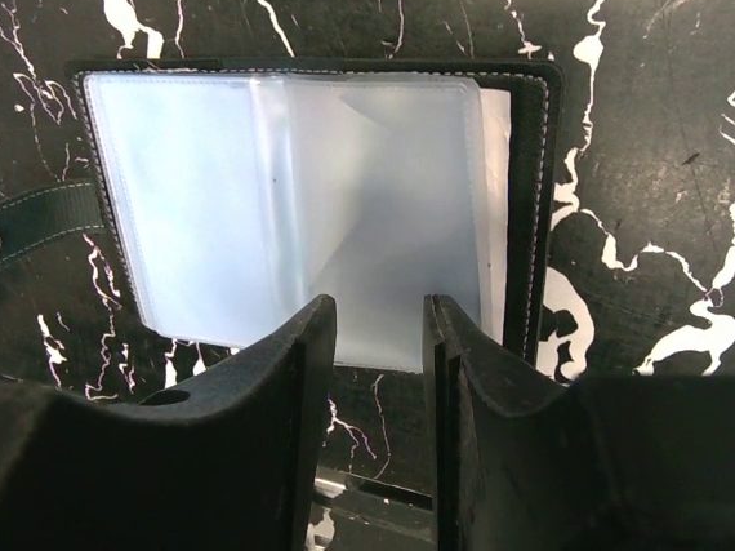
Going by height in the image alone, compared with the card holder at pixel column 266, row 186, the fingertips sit lower.
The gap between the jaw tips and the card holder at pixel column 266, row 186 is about 0.050 m.
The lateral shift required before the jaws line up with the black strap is 0.120 m left.
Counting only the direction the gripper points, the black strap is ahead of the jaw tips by 0.038 m.
